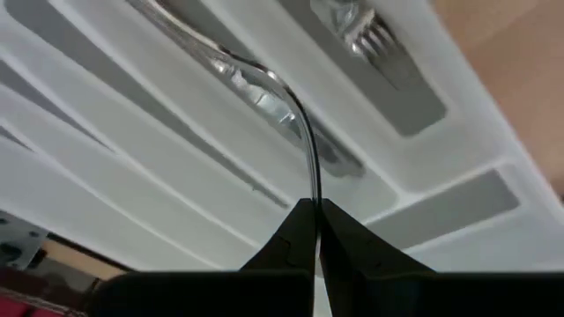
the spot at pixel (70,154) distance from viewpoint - 0.21 meters
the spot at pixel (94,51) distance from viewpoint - 0.16 meters
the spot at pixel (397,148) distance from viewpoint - 0.17 meters
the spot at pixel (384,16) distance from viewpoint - 0.13 meters
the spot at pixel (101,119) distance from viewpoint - 0.19 meters
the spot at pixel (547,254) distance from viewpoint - 0.20 meters
